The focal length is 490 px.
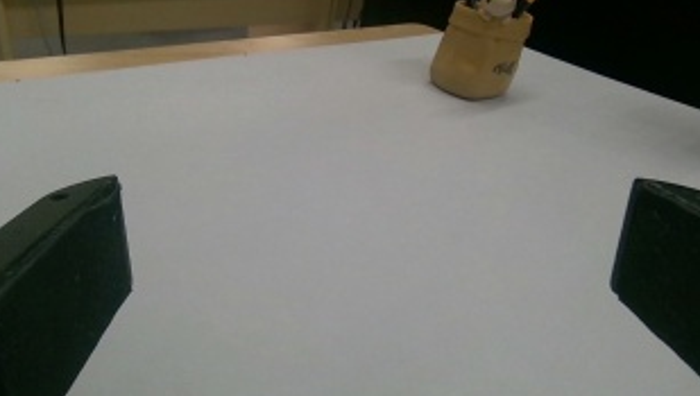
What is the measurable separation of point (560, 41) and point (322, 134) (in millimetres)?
923

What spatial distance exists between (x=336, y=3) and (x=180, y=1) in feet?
2.109

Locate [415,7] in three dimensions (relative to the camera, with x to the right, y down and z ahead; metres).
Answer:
(0.200, -0.587, 1.517)

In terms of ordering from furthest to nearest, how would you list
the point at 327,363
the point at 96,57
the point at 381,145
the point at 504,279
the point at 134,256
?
the point at 96,57, the point at 381,145, the point at 504,279, the point at 134,256, the point at 327,363

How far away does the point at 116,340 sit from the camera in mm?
184

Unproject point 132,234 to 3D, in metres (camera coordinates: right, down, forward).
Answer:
(-0.107, 0.018, 0.235)

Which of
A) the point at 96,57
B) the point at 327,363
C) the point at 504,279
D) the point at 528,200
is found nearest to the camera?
the point at 327,363

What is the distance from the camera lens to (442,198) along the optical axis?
31.7 centimetres

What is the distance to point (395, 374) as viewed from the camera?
197 mm

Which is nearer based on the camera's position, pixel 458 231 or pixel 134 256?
pixel 134 256

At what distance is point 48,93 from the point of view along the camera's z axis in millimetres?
339

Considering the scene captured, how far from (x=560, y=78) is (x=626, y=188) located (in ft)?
0.802

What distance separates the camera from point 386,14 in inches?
64.00

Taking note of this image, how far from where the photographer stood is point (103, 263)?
3.20 inches

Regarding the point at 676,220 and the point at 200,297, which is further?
the point at 200,297

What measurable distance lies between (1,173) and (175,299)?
0.137 m

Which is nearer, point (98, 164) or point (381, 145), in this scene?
point (98, 164)

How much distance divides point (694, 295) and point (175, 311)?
17.8 centimetres

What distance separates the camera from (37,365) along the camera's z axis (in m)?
0.064

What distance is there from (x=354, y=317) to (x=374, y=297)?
17 millimetres

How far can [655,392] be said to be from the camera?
8.46 inches

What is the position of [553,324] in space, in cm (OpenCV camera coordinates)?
(9.6, 6.0, 23.9)

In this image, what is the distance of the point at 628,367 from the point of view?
0.224 m
